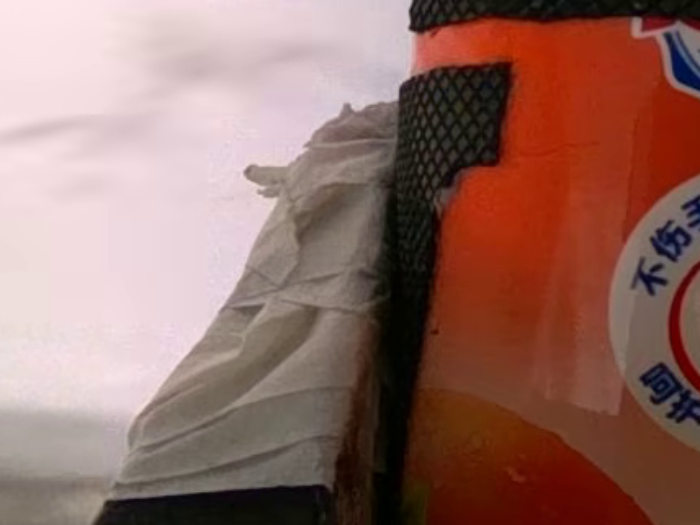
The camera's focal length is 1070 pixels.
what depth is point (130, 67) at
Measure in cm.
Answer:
46.3 cm
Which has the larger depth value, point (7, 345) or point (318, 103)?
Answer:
point (7, 345)
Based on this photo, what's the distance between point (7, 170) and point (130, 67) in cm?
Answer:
7.9 cm
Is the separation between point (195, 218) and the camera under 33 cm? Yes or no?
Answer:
no
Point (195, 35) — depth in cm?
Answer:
45.2 cm
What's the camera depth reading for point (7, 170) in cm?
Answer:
49.6 cm
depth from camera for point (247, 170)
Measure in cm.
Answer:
46.2 cm
